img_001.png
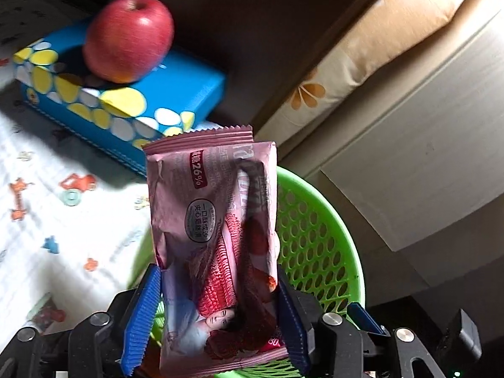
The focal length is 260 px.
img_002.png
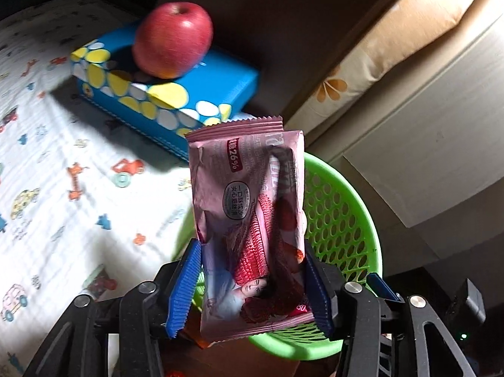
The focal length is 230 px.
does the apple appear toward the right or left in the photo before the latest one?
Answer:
Left
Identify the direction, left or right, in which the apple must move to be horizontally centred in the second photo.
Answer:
Right
